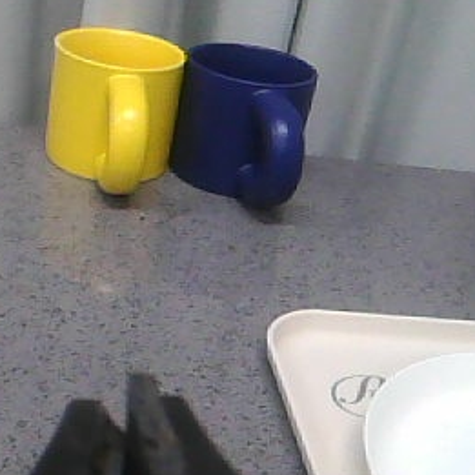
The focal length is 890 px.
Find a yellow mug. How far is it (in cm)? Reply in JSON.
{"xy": [113, 77], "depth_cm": 55.9}
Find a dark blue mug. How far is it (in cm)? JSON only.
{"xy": [239, 144], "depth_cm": 58.2}
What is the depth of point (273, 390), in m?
0.42
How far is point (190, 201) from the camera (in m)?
0.59
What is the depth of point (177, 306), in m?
0.47
